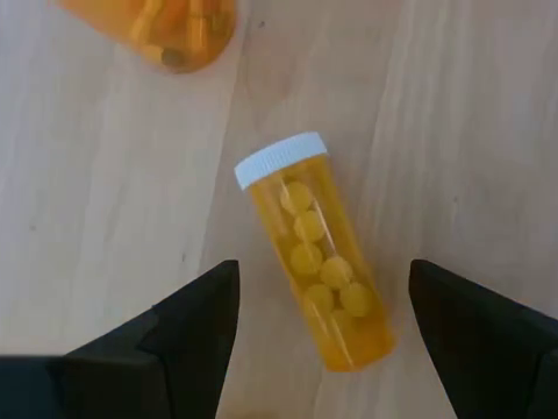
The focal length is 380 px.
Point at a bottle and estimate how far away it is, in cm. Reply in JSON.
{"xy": [283, 174], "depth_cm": 9.9}
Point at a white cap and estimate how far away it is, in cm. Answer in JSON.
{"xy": [303, 146], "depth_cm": 10.0}
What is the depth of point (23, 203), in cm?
13.8
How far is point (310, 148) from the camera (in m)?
0.10
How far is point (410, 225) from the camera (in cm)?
11.4
